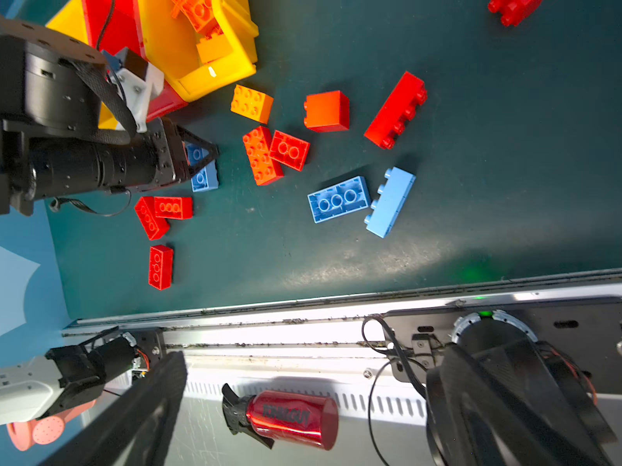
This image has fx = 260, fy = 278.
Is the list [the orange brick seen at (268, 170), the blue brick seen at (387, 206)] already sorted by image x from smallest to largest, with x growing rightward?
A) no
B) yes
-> B
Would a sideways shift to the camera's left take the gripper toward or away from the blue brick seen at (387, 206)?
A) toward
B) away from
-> B
